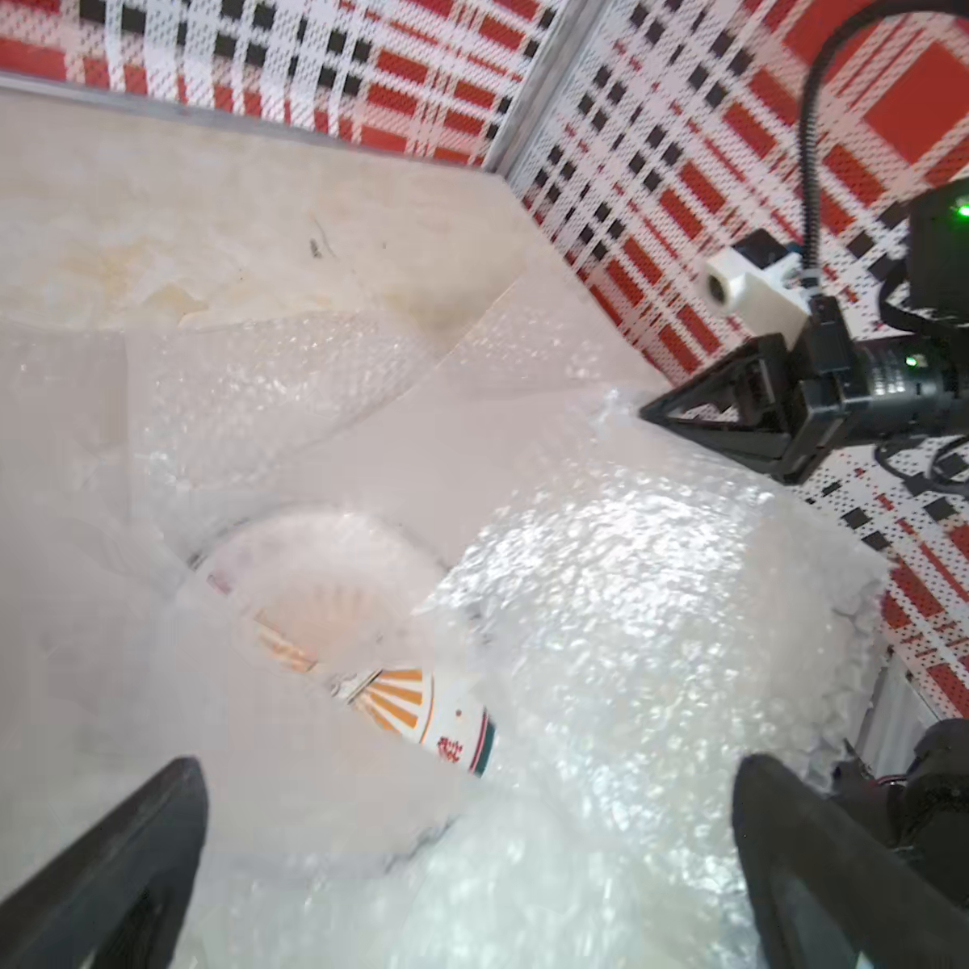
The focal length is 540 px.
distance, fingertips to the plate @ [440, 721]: 22.3 centimetres
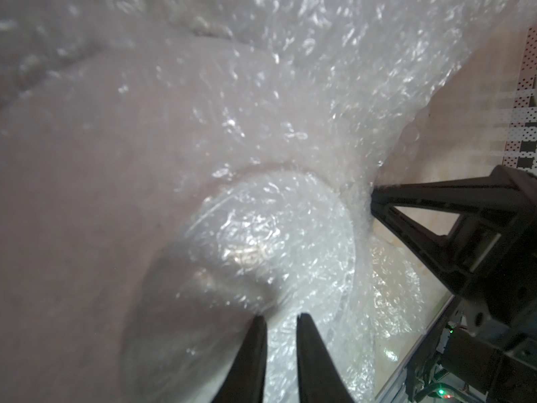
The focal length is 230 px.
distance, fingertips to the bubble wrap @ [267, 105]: 8.4 centimetres
